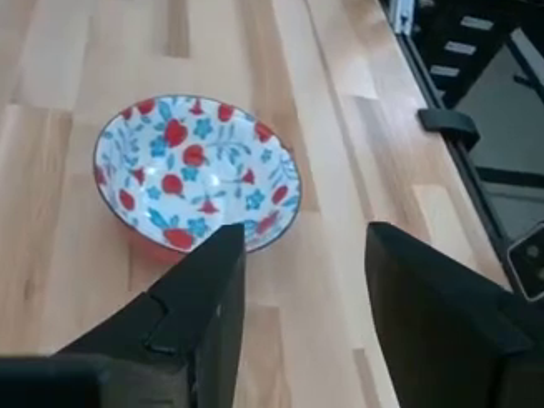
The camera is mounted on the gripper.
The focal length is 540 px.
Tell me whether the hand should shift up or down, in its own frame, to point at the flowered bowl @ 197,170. down
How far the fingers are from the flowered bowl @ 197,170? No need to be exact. 0.26 m
